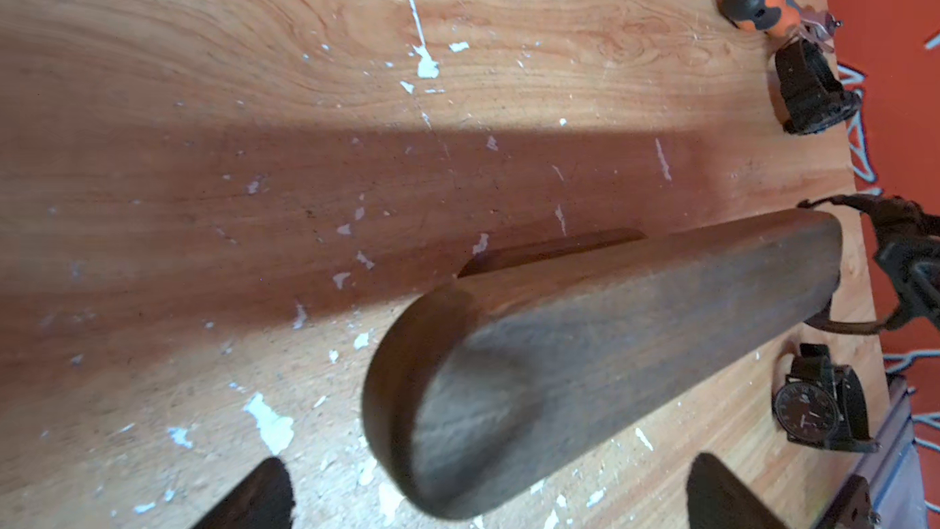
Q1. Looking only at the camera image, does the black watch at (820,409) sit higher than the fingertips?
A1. yes

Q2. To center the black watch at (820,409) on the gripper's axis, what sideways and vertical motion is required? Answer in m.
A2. right: 0.247 m, then down: 0.182 m

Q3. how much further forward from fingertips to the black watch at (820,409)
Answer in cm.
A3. approximately 17.9 cm

